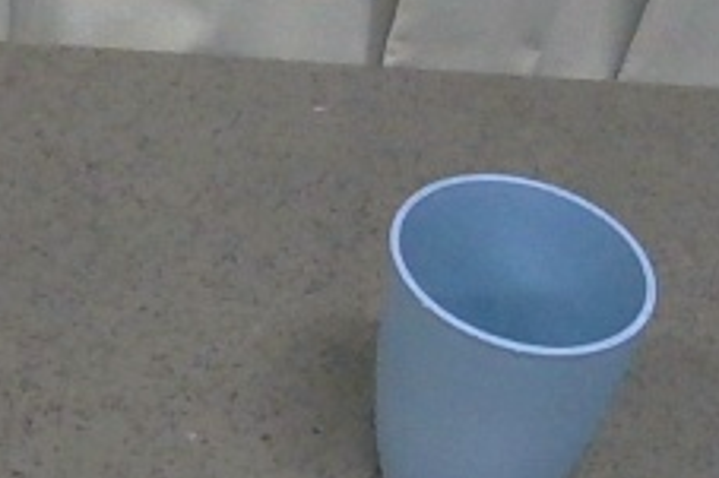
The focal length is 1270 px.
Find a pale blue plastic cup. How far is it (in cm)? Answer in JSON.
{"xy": [524, 289], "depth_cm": 42.8}
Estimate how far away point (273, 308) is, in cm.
50.8
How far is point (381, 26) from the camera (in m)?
0.67
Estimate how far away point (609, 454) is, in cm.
45.5
